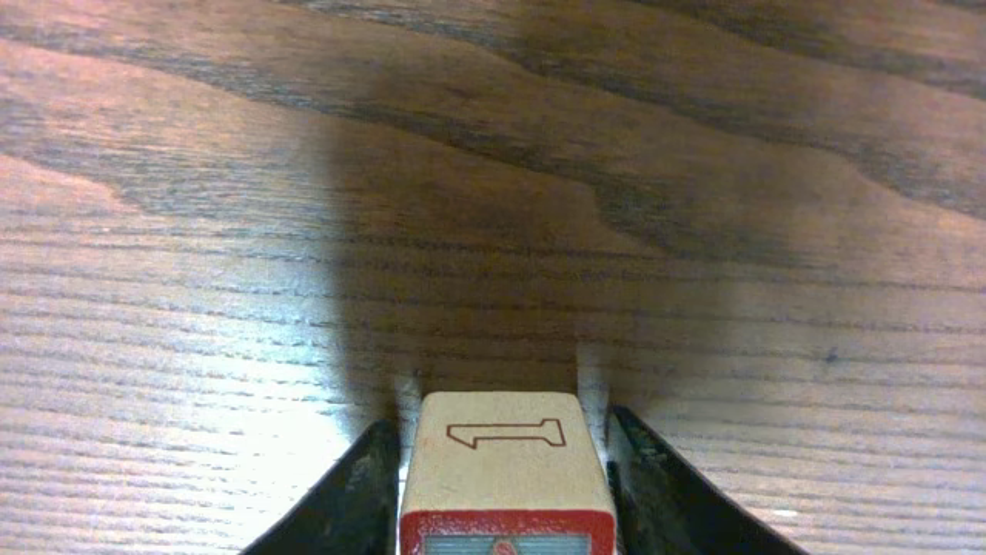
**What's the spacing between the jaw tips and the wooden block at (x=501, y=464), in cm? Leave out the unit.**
1.9

